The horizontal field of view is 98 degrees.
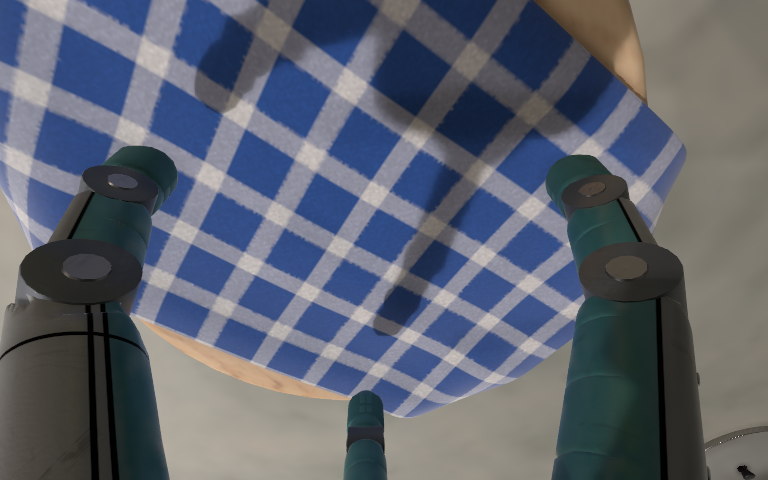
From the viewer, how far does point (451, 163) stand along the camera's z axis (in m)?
0.152

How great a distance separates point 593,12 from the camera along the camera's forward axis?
0.424 feet

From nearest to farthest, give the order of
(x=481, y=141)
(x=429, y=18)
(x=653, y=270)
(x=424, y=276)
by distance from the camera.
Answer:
(x=653, y=270), (x=429, y=18), (x=481, y=141), (x=424, y=276)

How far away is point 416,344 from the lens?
0.681 feet

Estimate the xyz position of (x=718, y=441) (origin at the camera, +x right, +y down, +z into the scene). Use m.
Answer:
(1.092, 0.658, 1.089)

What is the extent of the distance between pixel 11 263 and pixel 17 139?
32.50 inches

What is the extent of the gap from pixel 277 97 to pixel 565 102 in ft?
0.390

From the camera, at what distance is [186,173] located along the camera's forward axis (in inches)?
5.91

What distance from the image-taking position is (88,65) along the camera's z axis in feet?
0.415

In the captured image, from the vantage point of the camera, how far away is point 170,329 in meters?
0.190

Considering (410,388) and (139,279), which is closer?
(139,279)

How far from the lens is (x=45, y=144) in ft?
0.452

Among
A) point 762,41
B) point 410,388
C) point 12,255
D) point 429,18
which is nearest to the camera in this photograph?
point 429,18

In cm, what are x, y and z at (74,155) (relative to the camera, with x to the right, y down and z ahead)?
(-13.1, -3.6, 14.1)

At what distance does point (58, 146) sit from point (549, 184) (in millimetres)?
195

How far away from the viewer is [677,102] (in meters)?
0.578

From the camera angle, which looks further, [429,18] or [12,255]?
[12,255]

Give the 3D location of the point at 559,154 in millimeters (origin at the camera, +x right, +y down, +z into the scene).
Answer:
(80, -39, 152)

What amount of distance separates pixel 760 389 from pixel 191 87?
60.61 inches

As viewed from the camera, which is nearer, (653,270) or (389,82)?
(653,270)

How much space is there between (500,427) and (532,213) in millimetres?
1078

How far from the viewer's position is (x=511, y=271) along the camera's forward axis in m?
0.183

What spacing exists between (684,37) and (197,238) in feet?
2.461
